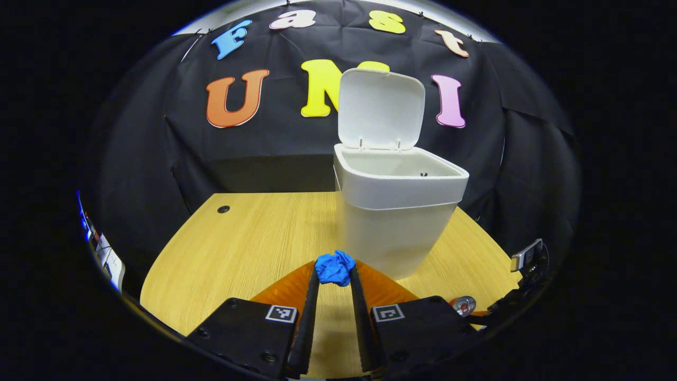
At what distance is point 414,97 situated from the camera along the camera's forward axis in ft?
0.83

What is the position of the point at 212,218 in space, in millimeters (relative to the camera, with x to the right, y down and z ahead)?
(-414, 91, 442)

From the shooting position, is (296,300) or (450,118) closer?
(296,300)

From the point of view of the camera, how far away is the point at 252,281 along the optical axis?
27.3 centimetres

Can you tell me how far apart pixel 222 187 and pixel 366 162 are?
2.063 ft

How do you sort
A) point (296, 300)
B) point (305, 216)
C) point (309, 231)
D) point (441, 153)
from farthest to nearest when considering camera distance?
1. point (441, 153)
2. point (305, 216)
3. point (309, 231)
4. point (296, 300)

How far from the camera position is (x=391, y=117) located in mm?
282

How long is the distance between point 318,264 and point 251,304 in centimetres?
7.6

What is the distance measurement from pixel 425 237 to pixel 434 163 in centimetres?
14.5

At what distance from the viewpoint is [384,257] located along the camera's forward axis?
23.4cm

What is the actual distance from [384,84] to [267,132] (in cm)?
45.7

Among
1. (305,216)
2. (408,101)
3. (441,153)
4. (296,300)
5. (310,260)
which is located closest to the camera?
(296,300)

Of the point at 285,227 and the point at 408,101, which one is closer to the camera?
the point at 408,101

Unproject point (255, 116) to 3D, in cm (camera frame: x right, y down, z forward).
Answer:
(-30.3, -32.4, 50.6)

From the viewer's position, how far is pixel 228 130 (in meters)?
0.51

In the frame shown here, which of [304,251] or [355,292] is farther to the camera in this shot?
[304,251]

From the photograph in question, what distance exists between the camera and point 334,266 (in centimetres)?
13.2

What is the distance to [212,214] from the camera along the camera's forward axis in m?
0.46

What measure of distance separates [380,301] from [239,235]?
43.4 centimetres

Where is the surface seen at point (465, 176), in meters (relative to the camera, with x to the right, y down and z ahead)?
(0.168, -0.026, 0.175)

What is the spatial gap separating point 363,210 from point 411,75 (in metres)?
0.70

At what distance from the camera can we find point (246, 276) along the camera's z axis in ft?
0.92

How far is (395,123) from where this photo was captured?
0.949ft
